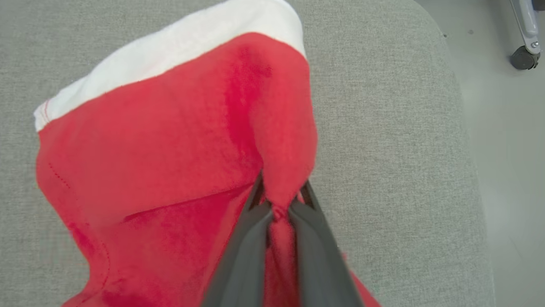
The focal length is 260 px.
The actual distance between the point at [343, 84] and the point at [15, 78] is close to 22.0 centimetres.
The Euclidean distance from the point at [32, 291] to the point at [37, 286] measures 0.4 centimetres.
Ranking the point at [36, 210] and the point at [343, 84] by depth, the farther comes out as the point at [343, 84].
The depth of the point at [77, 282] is 14.3 centimetres.
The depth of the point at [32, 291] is 13.8 centimetres.
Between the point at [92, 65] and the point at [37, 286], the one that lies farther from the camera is the point at [92, 65].
